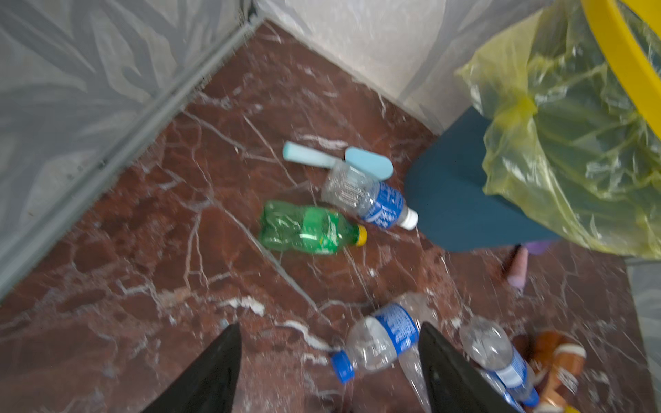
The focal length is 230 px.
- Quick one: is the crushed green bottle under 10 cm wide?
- Yes.
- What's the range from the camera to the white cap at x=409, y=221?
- Approx. 38 cm.
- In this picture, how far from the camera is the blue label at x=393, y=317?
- Approx. 31 cm.
